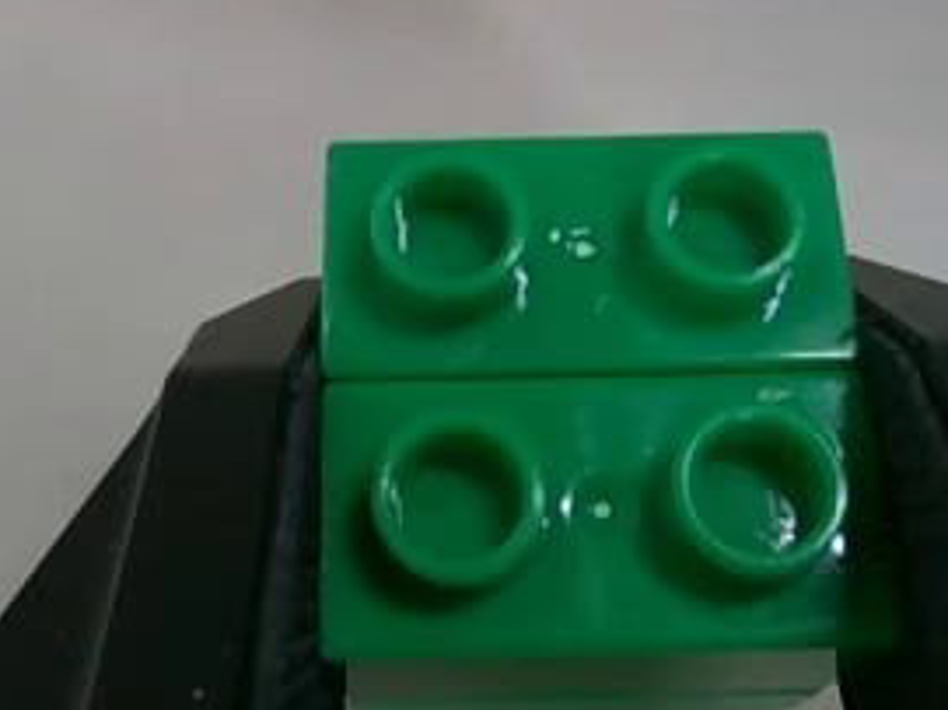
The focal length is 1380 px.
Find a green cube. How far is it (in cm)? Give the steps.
Pixel: (487, 257)
Opposite edges: (324, 263), (845, 250)
Size in the image = sqrt((845 - 324)^2 + (263 - 250)^2) = 521 px
Actual size: about 3.3 cm
Depth = focal length * actual size / size in the image = 1380 * 3.3 / 521 = 8.7 cm
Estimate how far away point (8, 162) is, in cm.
13.3
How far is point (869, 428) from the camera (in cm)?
8.2
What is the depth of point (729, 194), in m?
0.088
